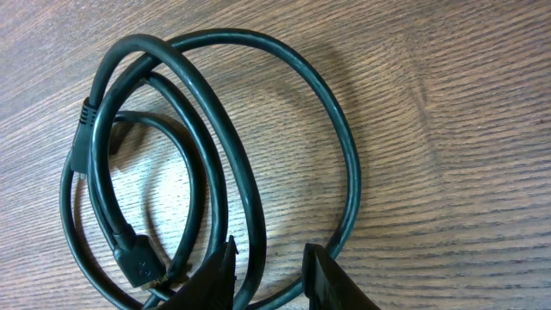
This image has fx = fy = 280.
Work out how far the small connector near column 140, row 263 is from the camera's viewpoint.
It's 124 mm away.
Grasp planning: width of the small connector near column 140, row 263?
Around 16 mm, I'd say.
